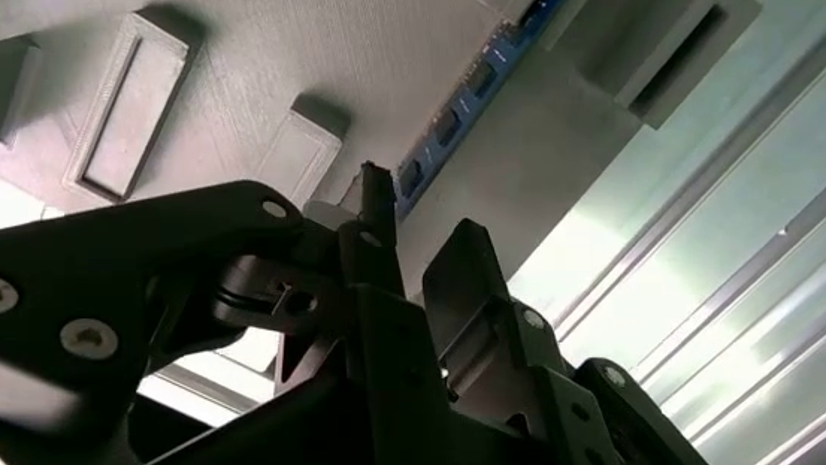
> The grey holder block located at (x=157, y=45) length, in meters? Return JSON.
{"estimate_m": 0.057}
